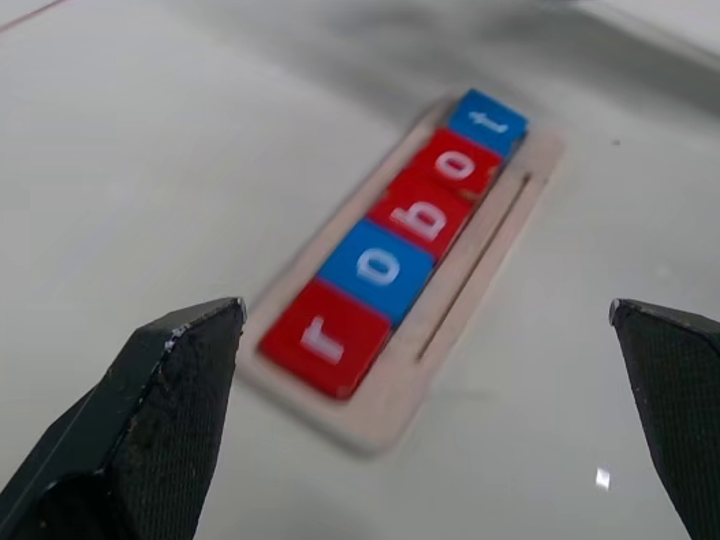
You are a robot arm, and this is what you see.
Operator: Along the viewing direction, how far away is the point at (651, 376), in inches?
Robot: 3.4 inches
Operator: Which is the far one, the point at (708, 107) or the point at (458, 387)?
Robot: the point at (708, 107)
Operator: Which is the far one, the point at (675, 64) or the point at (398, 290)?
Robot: the point at (675, 64)
